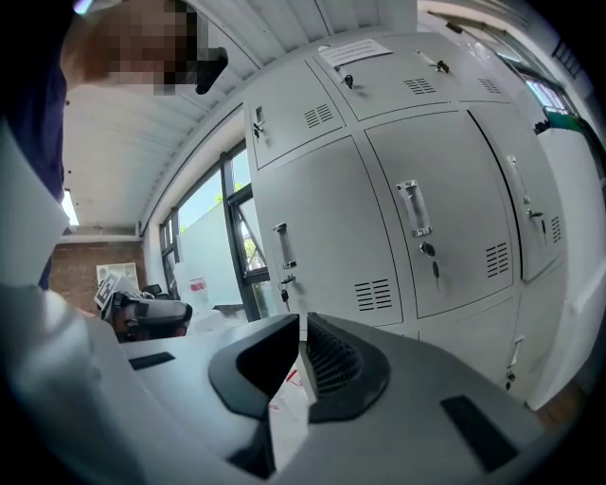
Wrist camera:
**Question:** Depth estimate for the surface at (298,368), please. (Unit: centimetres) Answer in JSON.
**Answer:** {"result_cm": 32.6}

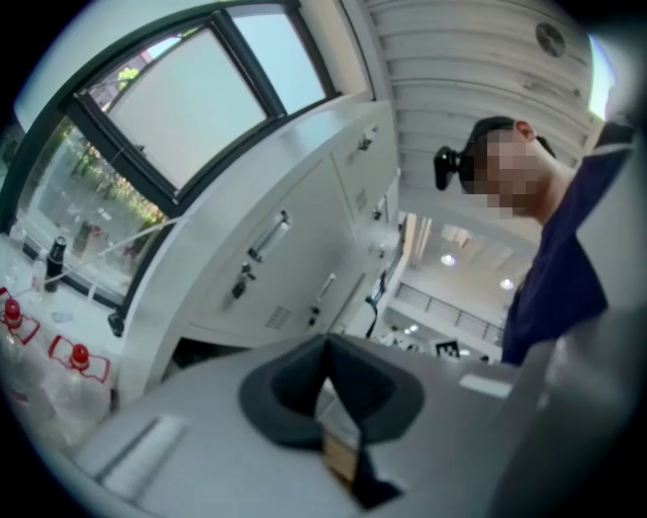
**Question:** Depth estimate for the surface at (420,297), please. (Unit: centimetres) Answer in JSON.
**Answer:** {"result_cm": 527.5}

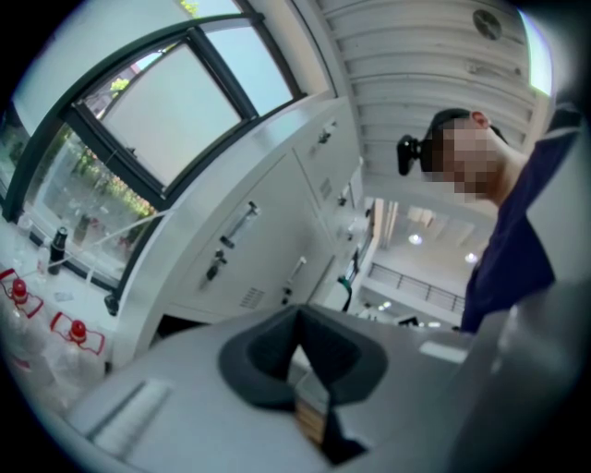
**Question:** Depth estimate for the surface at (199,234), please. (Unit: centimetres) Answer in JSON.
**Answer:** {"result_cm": 22.2}

